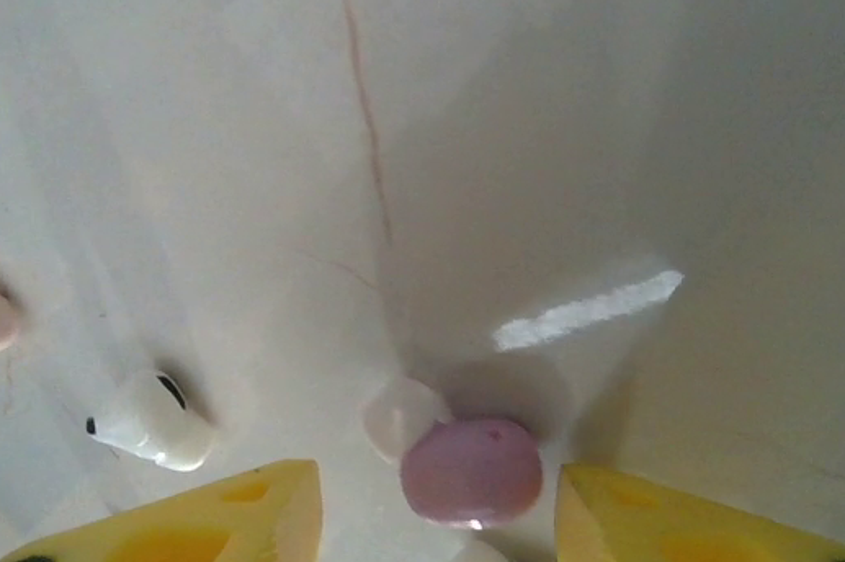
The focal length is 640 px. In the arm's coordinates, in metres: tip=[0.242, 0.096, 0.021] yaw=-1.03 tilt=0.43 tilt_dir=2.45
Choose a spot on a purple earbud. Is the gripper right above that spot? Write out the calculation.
Purple earbud: pixel (471, 469)
Where the gripper would land: (439, 491)
Gap right in the picture ≈ 0.005 m
Gap up in the picture ≈ 0.008 m
Picture right, in the arm's axes = (cos(yaw), sin(yaw)) = (cos(-1.03), sin(-1.03)) = (0.515, -0.857)
Picture up, in the arm's axes = (-sin(yaw), cos(yaw)) = (0.857, 0.515)
Move = gap right * picture right + gap up * picture up = 0.005 * (0.515, -0.857) + 0.008 * (0.857, 0.515) = (0.009, 0.000) m
Goal = tip + move = (0.242, 0.096) + (0.009, 0.000) = (0.251, 0.096) m
Length of the move = sqrt(0.009^2 + 0.000^2) = 0.009 m
Lined up (within 0.02 m)? 0.009 < 0.02, so yes
